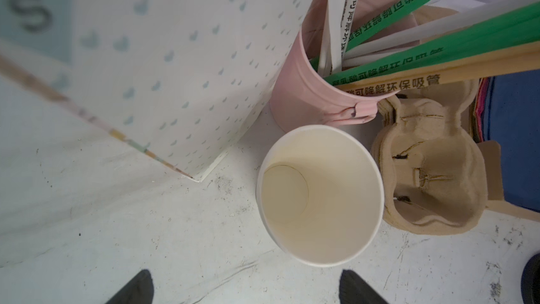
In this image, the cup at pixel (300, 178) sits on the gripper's right.
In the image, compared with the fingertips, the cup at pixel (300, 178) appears higher.
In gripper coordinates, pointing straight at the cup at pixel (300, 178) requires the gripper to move down.
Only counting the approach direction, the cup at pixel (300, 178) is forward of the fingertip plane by 15.8 cm.
